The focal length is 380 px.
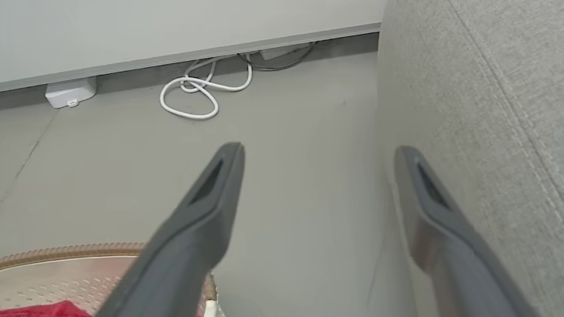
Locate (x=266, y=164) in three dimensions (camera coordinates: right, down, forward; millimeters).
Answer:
(-26, 10, 632)

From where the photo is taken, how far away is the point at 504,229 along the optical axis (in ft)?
0.547

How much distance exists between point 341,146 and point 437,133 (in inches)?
15.48

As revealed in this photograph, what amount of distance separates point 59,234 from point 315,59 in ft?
1.822

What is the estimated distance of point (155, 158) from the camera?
689mm

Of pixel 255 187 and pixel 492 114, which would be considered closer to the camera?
pixel 492 114

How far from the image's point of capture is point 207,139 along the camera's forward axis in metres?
0.697

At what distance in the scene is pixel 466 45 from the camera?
0.225 meters

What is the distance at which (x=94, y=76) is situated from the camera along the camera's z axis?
868mm

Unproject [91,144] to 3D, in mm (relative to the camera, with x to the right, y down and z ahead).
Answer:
(-358, -27, 745)

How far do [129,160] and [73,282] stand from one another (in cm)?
29.8

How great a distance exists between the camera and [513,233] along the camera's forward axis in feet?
0.530

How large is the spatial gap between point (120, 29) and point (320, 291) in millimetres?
578

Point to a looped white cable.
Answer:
(202, 89)

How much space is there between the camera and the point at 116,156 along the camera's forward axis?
0.710m

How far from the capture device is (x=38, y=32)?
71.2cm

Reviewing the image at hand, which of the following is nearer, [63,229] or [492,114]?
[492,114]

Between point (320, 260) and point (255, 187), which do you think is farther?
point (255, 187)
